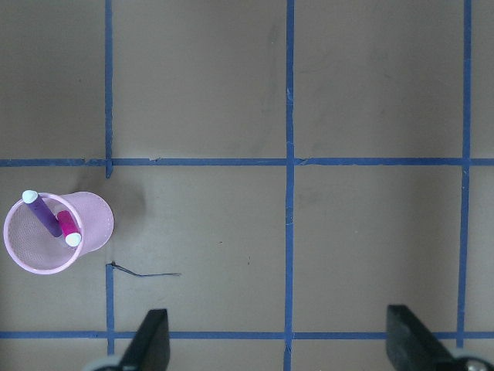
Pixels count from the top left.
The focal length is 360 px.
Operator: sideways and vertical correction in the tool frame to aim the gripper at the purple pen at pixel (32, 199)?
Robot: left by 23.1 cm and up by 2.2 cm
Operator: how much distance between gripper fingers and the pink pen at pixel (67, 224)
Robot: 32.9 cm
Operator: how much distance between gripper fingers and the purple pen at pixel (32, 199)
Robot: 30.9 cm
